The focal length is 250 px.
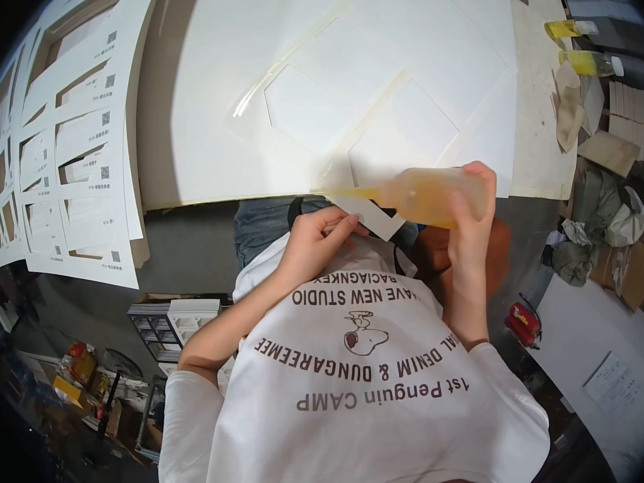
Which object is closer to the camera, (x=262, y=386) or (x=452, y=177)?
(x=262, y=386)

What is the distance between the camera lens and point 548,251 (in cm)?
149.2

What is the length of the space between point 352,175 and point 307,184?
0.173 ft

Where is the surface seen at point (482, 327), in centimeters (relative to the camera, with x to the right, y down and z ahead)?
(24.0, 13.1, 29.9)

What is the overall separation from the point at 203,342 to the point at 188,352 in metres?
0.03

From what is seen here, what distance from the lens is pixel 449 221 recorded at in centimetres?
25.3

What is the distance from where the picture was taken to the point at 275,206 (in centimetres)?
37.4

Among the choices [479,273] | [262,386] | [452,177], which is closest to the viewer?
[262,386]

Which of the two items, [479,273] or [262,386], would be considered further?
[479,273]

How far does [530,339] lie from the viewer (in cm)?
153.5

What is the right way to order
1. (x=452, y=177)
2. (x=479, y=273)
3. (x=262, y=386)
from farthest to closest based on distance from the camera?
(x=479, y=273) → (x=452, y=177) → (x=262, y=386)

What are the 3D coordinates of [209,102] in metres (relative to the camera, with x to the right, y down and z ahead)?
(-0.128, -0.153, 0.223)

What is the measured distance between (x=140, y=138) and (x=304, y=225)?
0.24 meters

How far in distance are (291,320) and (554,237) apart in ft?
7.67

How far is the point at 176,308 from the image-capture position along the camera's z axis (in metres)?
1.01

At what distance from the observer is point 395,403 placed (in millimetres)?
168

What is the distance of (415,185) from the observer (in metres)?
0.22

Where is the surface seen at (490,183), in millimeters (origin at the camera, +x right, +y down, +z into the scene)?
(181, -64, 216)

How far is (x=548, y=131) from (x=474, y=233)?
1.104 feet

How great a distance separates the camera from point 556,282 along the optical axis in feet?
4.50

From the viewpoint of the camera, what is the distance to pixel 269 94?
23.2 cm

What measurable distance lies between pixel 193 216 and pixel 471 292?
106.9 centimetres
